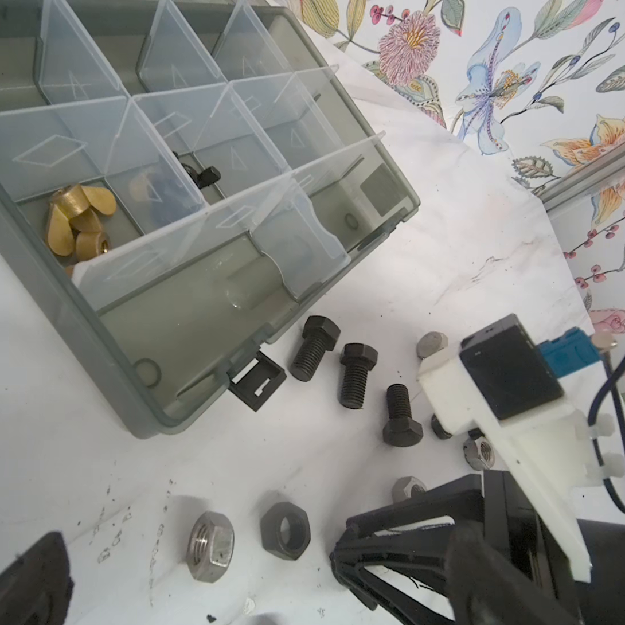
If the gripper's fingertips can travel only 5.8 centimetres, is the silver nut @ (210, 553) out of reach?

Yep.

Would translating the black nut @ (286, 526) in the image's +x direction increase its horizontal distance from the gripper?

Yep.

